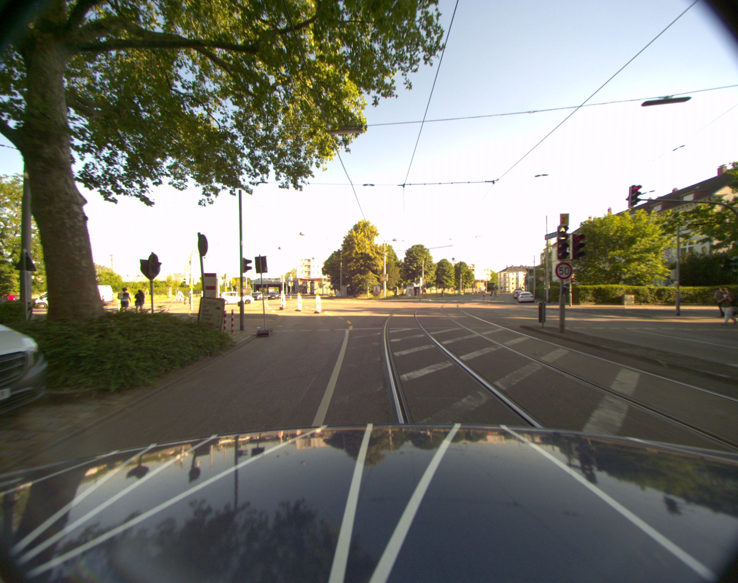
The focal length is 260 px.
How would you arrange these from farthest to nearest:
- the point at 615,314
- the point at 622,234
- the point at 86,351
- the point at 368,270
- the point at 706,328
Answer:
the point at 368,270 > the point at 622,234 > the point at 615,314 > the point at 706,328 > the point at 86,351

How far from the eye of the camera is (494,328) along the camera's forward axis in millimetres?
10636

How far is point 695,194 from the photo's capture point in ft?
112

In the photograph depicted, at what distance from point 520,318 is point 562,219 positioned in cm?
726

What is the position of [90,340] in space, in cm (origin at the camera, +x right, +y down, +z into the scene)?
(-520, 86, 480)

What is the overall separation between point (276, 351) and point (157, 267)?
21.5 feet

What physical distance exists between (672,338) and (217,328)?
14.2 m

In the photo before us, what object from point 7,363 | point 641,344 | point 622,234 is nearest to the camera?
point 7,363

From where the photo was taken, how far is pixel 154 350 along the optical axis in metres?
5.16

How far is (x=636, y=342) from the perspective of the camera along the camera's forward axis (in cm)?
794

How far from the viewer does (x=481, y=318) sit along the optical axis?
14.4m

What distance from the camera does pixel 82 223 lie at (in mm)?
5644

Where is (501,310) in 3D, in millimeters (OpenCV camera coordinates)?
(10094, 1216, 19943)

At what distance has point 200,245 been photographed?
683cm

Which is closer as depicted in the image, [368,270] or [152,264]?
[152,264]

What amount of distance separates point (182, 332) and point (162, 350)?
50.5 inches

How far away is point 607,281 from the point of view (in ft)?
93.8

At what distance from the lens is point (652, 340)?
26.8 feet

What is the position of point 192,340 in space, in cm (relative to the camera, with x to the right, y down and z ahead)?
(-411, 105, 597)

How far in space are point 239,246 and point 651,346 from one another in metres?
13.8

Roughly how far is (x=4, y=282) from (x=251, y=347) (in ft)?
51.3

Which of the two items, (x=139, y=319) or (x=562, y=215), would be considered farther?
(x=562, y=215)

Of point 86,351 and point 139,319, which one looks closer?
point 86,351
